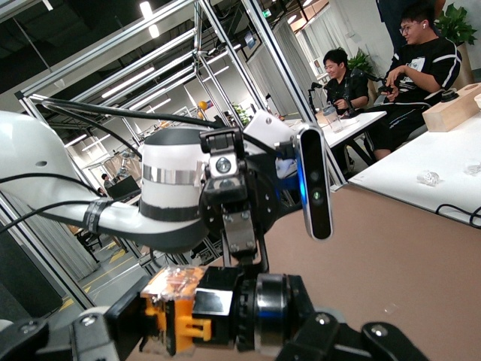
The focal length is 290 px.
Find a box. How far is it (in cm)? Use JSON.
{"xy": [443, 116], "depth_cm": 117.6}
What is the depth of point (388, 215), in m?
0.887
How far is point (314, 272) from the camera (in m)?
0.827
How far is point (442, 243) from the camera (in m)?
0.678
